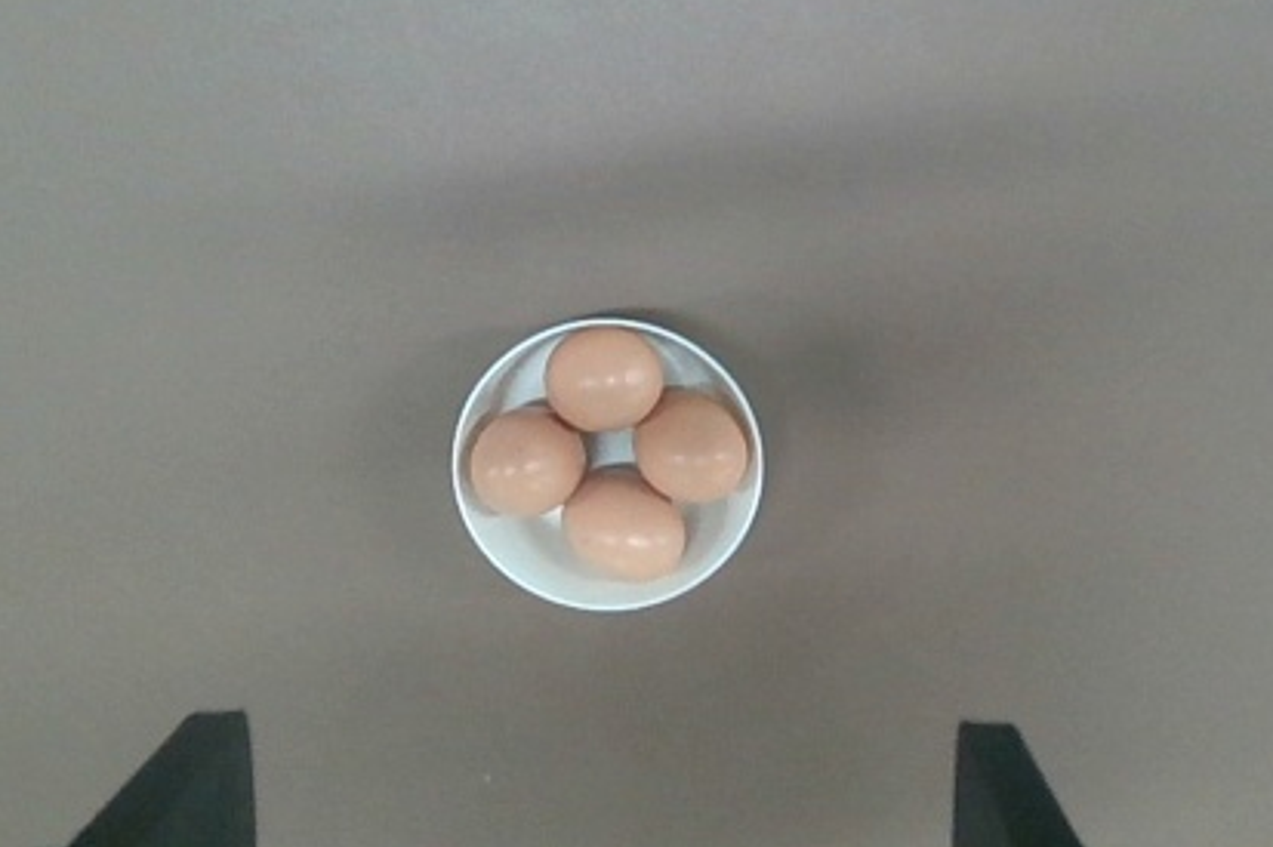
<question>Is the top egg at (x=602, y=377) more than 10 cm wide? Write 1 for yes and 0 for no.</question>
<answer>0</answer>
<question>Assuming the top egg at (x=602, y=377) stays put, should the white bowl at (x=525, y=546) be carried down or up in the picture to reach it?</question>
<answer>up</answer>
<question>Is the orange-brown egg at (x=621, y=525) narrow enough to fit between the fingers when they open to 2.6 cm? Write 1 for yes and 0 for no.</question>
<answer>0</answer>
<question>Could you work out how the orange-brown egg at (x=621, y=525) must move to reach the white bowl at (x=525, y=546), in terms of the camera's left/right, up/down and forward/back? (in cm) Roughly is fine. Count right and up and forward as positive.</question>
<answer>[-4, -1, 2]</answer>
